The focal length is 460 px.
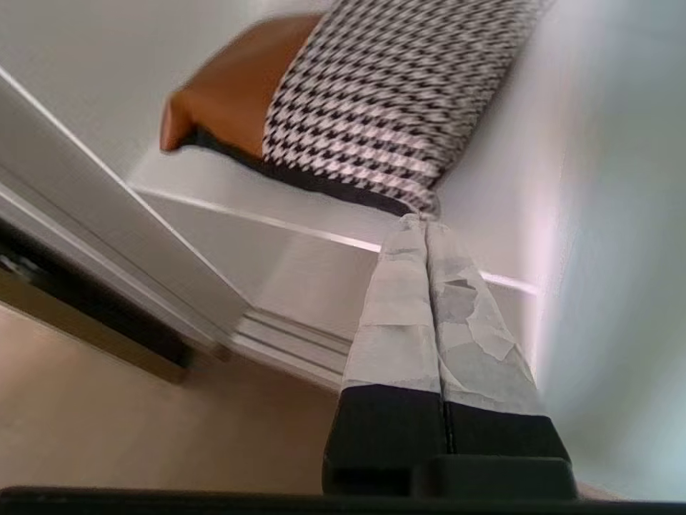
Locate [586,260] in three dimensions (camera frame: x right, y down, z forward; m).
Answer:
(0.253, 0.003, 0.458)

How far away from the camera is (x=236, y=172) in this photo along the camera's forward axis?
69.5 cm

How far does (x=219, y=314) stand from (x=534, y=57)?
2.677ft

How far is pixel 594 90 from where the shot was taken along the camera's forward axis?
0.567m

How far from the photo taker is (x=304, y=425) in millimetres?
1052

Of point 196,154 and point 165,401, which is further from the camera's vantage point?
point 165,401

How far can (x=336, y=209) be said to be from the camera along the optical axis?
1.947 feet

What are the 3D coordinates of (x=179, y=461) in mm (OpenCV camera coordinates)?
(-382, 482, 1116)

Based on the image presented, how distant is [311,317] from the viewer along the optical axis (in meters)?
1.084

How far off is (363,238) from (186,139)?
0.283 metres

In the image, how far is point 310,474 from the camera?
0.996 m

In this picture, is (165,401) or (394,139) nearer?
(394,139)

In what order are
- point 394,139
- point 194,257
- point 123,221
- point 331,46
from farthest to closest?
point 194,257
point 123,221
point 331,46
point 394,139

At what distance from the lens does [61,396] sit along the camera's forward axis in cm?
133.9

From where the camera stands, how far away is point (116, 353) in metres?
1.010

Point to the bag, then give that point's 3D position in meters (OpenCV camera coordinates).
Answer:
(362, 101), at (0.023, -0.168, 0.496)

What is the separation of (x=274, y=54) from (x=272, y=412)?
80.7 cm

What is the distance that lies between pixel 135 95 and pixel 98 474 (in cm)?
93.7
